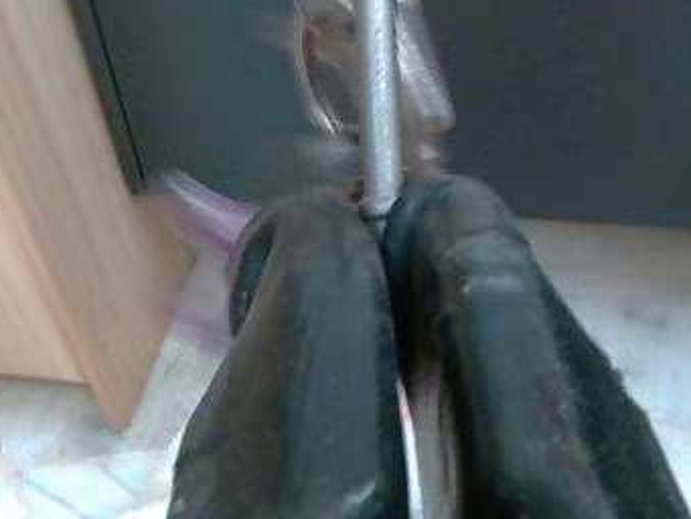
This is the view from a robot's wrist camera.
Q: How much distance separates the camera from the spot at pixel <128, 505>? No need to be exact. Say it as you would aloud.
A: Eighty-nine centimetres
Q: How much distance separates the camera from the spot at pixel <118, 177>? No need to be exact. Say it as you would aloud.
A: Eighty-eight centimetres
Q: How much distance separates the camera from the spot at pixel <23, 31>? No need to be exact. Say it as you would aloud.
A: Sixty-nine centimetres
Q: How much distance separates the camera from the spot at pixel <187, 138>? No need to be exact. Say it as you would aloud.
A: Eighty-four centimetres
Q: How much distance separates the camera from the spot at pixel <493, 276>? No need to be exact. Say it as you would aloud.
A: Seven centimetres
Q: How much distance separates the camera from the spot at pixel <450, 219>? No need to be exact. Say it as you would aloud.
A: Eight centimetres
Q: I'd like the distance from the camera to the spot at pixel <63, 276>. No need to be exact. Say it as you would aloud.
A: Seventy-nine centimetres
Q: Roughly how far is the spot at pixel <187, 138> from the spot at pixel <63, 276> in the actual scene? No need to be exact. Say it as you would aloud.
A: Nineteen centimetres
